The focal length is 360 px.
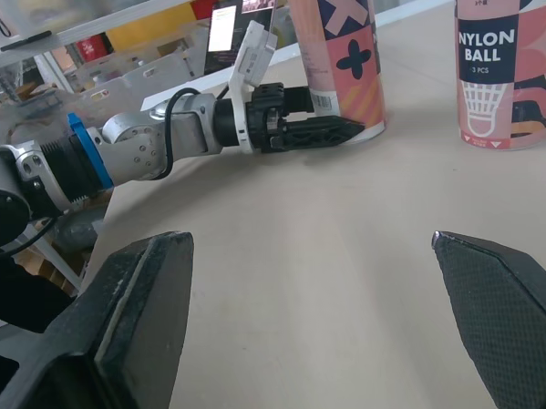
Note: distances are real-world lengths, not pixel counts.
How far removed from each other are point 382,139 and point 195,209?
0.182 m

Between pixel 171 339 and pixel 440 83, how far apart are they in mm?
394

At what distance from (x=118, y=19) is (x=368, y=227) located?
33.67 inches

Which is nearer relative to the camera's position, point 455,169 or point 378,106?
point 455,169

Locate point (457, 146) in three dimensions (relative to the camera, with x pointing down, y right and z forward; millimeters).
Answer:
(-46, 146, 279)

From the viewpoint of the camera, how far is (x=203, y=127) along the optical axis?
355mm

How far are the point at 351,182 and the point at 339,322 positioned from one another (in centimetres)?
13.0

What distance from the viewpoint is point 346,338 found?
178 mm

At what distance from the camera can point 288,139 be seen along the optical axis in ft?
1.074

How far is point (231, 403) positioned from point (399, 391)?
78 mm

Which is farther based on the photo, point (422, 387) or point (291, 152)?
point (291, 152)

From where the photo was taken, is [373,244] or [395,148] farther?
[395,148]

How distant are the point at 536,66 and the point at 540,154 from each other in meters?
0.060

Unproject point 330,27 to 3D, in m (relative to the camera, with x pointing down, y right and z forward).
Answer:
(-0.136, 0.044, 0.273)

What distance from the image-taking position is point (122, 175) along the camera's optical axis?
13.26 inches

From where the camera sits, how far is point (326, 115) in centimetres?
32.5

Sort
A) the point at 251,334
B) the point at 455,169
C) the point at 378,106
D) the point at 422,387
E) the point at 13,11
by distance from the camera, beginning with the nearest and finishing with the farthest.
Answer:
the point at 422,387
the point at 251,334
the point at 455,169
the point at 378,106
the point at 13,11

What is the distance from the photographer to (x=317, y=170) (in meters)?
0.316

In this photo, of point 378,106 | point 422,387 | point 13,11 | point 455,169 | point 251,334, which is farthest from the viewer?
point 13,11

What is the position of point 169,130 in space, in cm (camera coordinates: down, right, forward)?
(-7.0, -9.8, 34.1)

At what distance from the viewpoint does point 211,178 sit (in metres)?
0.369

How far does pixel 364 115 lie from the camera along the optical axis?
0.316 m

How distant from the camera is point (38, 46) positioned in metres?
0.822
